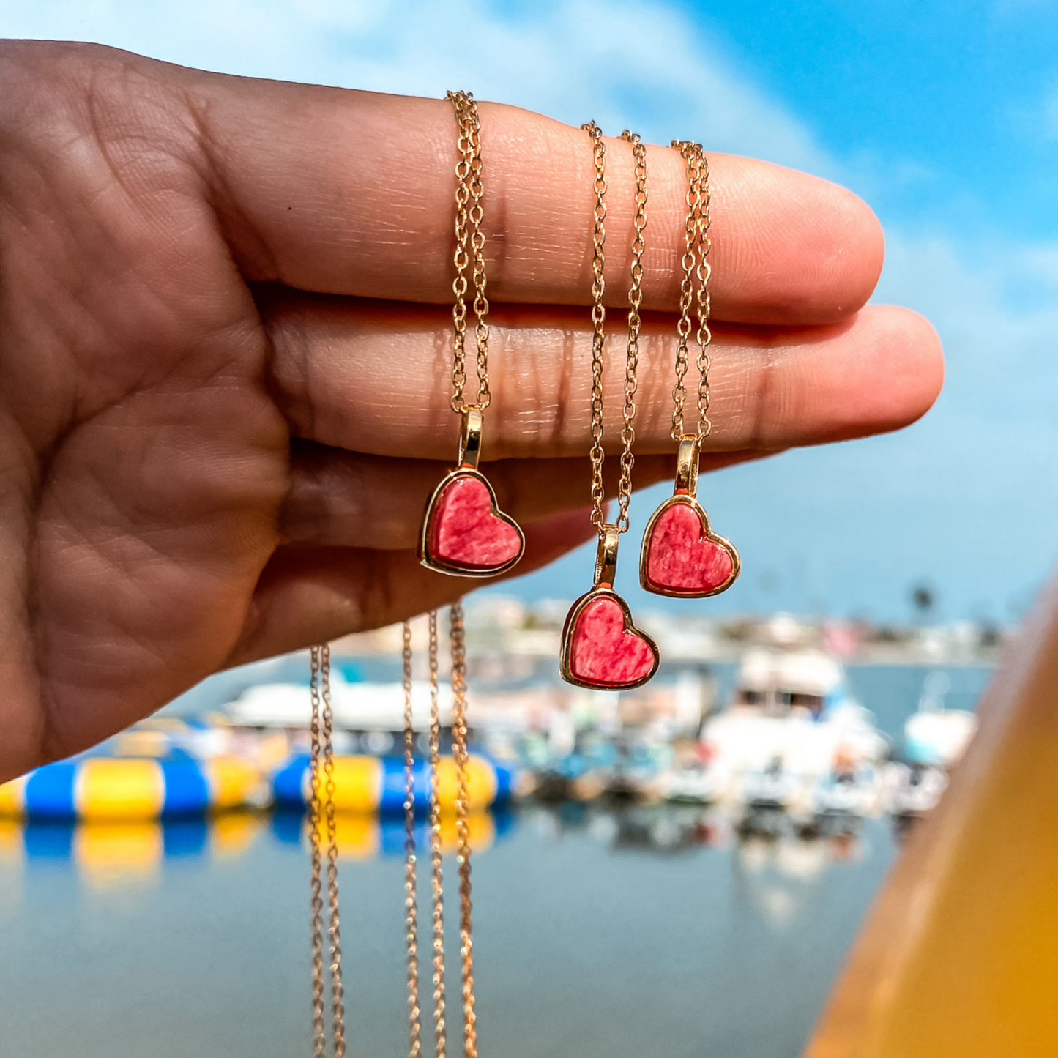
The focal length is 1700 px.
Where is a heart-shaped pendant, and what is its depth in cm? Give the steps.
Location: (468, 518)
Endpoints: (466, 409), (470, 575)
Span in pixels = √((470 - 466)² + (575 - 409)²) = 166 px
Real span ≈ 1.7 cm
Depth = focal length × real span / span in pixels = 1700 × 1.7 / 166 = 17.4 cm
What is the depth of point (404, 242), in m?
0.164
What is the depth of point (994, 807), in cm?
14.1
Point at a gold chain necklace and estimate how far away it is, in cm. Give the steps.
Location: (602, 608)
Endpoints: (606, 689), (627, 130)
Span in pixels = √((627 - 606)² + (689 - 130)²) = 559 px
Real span ≈ 5.8 cm
Depth = focal length × real span / span in pixels = 1700 × 5.8 / 559 = 17.6 cm
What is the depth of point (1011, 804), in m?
0.140
